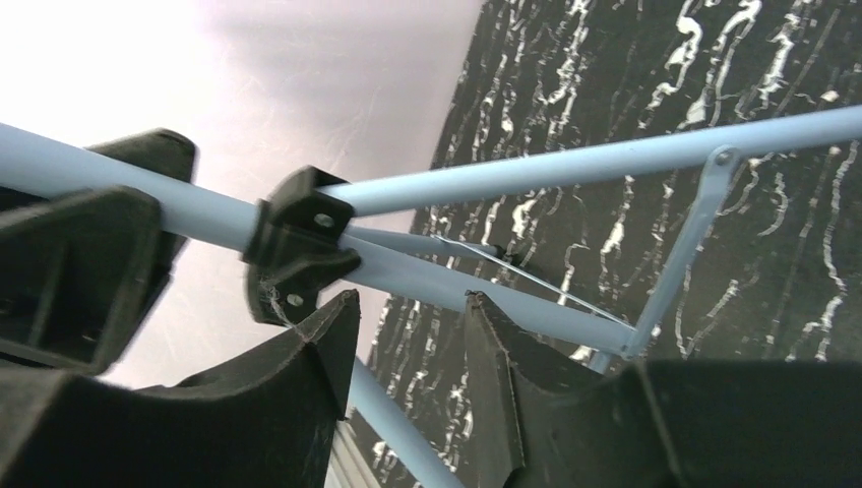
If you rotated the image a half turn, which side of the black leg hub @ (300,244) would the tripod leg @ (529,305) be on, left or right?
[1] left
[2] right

1

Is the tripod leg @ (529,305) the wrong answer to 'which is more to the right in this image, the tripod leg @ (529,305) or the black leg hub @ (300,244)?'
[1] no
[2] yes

1

